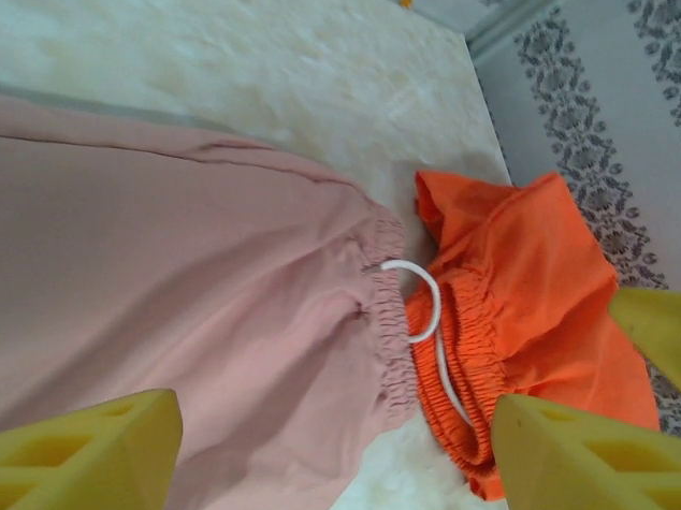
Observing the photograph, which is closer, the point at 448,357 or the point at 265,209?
the point at 265,209

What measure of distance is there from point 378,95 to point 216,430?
0.351 meters

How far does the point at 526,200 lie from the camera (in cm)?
38.5

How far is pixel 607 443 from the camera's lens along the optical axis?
71 millimetres

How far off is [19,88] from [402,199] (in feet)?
0.980

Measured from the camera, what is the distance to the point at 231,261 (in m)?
0.234

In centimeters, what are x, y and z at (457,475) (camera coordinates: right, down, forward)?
(9.5, 17.9, 34.1)

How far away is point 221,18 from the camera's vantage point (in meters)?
0.333

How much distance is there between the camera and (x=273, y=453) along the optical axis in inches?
8.13

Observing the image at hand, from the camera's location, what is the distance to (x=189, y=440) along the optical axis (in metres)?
0.205

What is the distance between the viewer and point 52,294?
7.27 inches

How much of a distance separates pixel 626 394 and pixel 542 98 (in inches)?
16.10

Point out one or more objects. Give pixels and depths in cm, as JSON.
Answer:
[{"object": "white drawstring", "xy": [436, 297], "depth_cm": 32.7}]

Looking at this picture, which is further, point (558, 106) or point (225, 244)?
point (558, 106)

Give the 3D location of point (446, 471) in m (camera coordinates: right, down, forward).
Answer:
(0.084, 0.173, 0.335)

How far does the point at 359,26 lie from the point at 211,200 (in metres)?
0.318

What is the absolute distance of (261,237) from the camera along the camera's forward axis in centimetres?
24.9

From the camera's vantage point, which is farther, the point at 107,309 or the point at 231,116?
the point at 231,116
